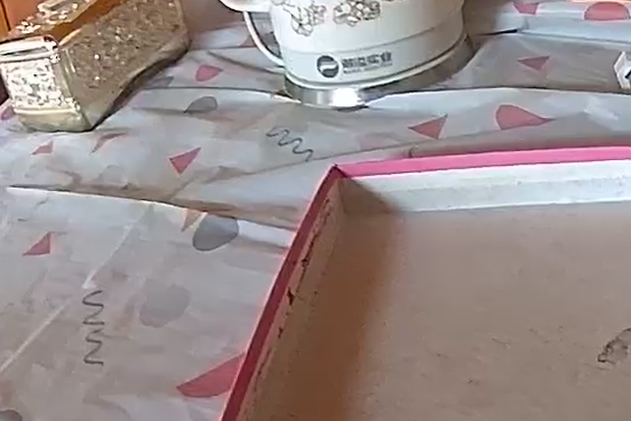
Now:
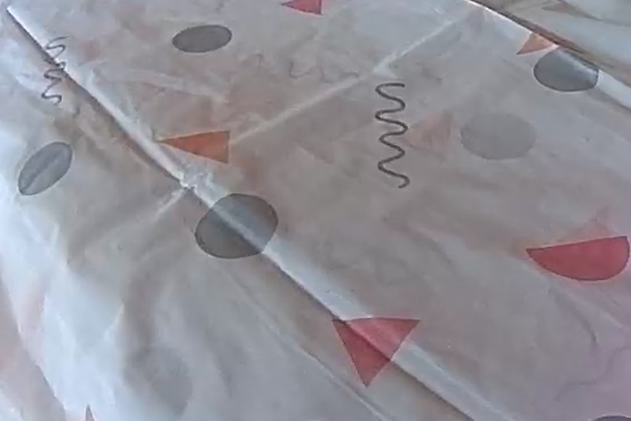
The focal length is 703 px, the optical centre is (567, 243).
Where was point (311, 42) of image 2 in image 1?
[43, 280]
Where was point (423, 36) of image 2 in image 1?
[114, 245]
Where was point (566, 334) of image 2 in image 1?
out of view
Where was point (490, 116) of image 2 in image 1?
[159, 291]
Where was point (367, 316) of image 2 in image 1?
out of view
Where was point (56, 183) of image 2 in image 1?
out of view
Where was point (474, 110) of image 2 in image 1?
[148, 291]
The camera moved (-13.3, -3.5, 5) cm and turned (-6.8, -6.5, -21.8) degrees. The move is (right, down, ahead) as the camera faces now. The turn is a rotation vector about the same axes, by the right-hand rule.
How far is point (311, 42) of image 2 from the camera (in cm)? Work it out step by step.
Same point in image 1: (43, 280)
Lens distortion: too large to triangulate
Estimated depth ≈ 31.6 cm
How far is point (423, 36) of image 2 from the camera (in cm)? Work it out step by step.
Same point in image 1: (114, 245)
Lens distortion: too large to triangulate
Estimated depth ≈ 33.1 cm
